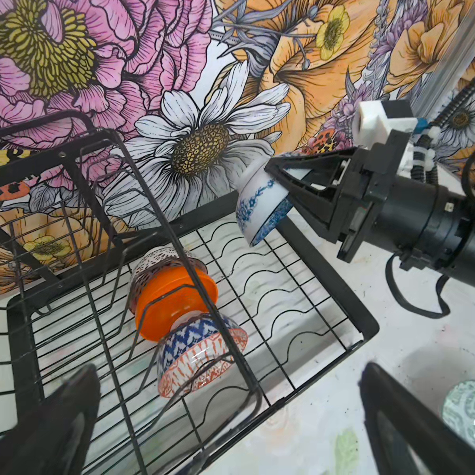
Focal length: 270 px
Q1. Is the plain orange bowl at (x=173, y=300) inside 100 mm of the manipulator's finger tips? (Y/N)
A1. N

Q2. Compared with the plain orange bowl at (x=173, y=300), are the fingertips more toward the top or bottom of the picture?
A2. Bottom

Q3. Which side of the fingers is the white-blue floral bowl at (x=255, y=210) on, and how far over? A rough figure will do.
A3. Right: 27 mm

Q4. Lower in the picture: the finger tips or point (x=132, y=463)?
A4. Point (x=132, y=463)

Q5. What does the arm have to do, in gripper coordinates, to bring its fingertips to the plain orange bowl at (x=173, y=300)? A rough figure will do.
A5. Left: 68 mm; down: 137 mm; forward: 201 mm

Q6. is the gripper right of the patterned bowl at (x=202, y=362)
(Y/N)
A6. Y

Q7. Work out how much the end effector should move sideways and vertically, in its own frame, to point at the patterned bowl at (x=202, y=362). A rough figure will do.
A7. Left: 28 mm; down: 156 mm

